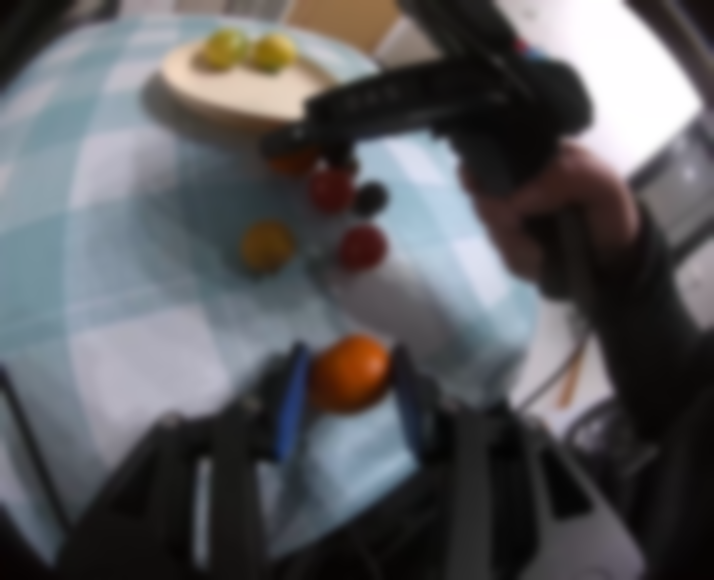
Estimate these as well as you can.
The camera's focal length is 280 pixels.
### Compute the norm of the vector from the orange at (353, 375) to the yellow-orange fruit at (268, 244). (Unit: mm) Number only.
78

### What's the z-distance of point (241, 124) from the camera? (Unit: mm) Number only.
181

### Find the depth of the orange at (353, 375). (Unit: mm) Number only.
109

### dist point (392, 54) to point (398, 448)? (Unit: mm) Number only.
2949

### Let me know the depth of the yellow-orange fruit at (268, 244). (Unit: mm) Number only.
138

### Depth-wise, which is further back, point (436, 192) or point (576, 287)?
point (436, 192)

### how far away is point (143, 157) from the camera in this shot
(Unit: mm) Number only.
141

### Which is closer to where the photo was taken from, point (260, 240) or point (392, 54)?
point (260, 240)

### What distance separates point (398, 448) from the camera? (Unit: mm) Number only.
146

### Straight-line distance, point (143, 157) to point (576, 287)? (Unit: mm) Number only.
282

